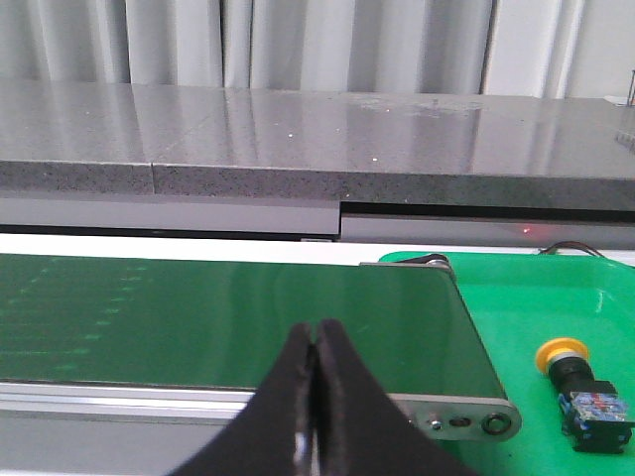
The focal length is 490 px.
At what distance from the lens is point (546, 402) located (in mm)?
370

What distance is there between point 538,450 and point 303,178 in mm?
360

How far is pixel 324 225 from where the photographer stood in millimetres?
609

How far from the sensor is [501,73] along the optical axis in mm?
1106

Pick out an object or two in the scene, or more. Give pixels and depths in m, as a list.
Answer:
- bright green tray (536, 297): 0.499 m
- button (580, 388): 0.337 m
- green conveyor belt (229, 322): 0.336 m

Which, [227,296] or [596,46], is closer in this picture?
[227,296]

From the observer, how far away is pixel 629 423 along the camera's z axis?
0.31 meters

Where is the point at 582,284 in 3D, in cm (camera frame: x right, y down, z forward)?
(27.7, 5.9, 50.9)

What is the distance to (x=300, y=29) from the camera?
43.22 inches

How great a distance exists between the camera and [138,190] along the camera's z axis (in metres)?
0.58

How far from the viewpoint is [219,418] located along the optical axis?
0.28 metres

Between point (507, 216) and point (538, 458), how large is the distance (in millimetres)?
338

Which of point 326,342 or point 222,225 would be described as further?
point 222,225

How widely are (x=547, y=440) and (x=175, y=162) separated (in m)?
0.46

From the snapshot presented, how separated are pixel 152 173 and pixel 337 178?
0.713 feet

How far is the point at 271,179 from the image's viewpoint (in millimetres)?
576

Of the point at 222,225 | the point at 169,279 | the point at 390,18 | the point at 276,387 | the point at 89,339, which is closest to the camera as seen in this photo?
the point at 276,387

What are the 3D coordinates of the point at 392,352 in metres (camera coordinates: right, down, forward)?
(0.049, 0.080, 0.309)
